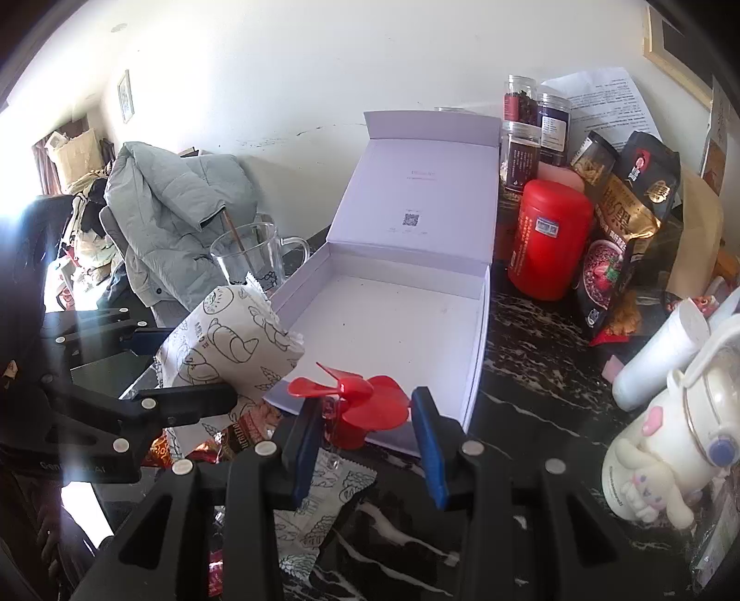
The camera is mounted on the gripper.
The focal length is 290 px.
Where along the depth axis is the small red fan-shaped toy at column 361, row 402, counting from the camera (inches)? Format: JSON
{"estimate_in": 4.2}
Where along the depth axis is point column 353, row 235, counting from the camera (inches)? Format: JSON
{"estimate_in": 14.7}
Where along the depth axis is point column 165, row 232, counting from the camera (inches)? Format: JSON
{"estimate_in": 24.6}
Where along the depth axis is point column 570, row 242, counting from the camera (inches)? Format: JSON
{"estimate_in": 10.8}
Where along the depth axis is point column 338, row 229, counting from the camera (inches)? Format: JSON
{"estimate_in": 15.0}
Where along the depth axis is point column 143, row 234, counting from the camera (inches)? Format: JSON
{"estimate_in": 21.9}
